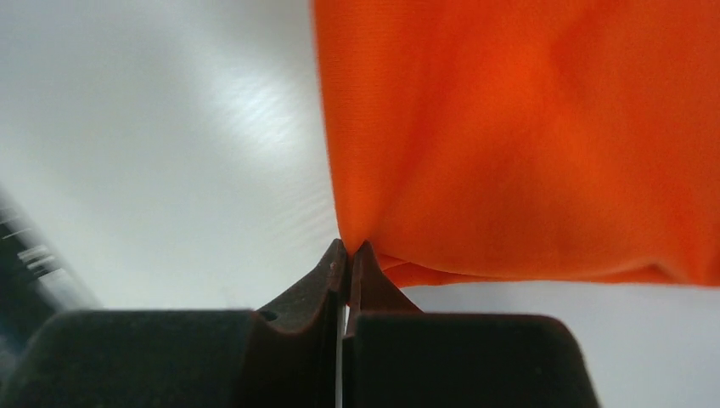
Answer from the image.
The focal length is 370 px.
- What is the distance between the camera and the point at (81, 53)? Tell me briefly.
- About 6.5 inches.
- what is distance of the point at (349, 42) to the camera
Tell me briefly.
- About 5.1 inches.
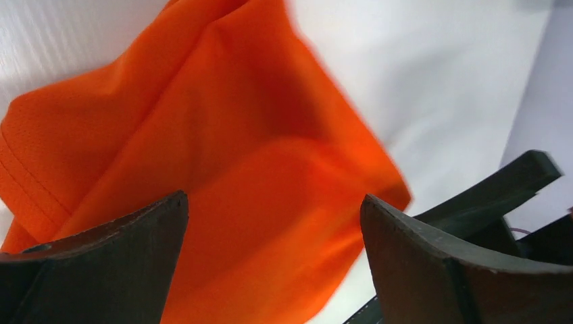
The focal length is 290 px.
- What is the distance between the camera and the point at (475, 147)? Tell me briefly.
- About 18.6 inches.
- what is distance of the point at (112, 156) to the camera
Tell me briefly.
- About 5.4 inches.
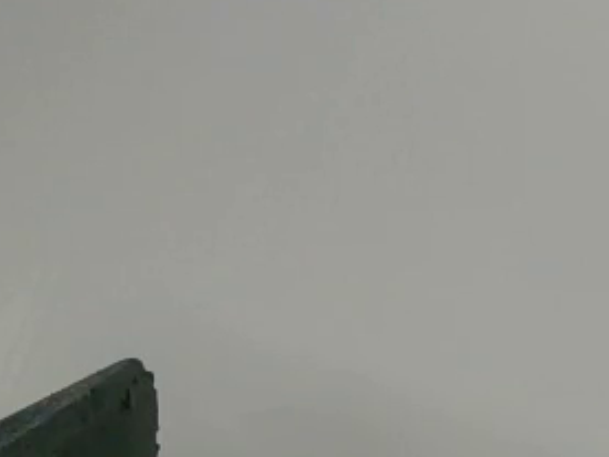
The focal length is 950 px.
- What is the distance between the camera and the point at (152, 176)? Tell me briefly.
- About 17.6 inches.
- what is distance of the point at (201, 308) to the camera
Tell me briefly.
- About 16.5 inches.
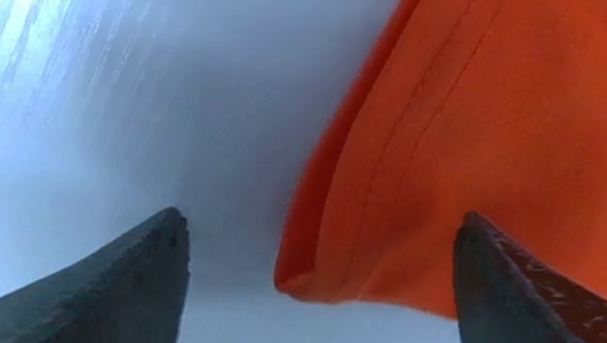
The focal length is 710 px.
- What is the distance between the camera and the point at (30, 151)? Tell me briefly.
- About 5.5 inches.
- what is distance of the point at (371, 182) to the camera
Tell me briefly.
- About 5.9 inches.
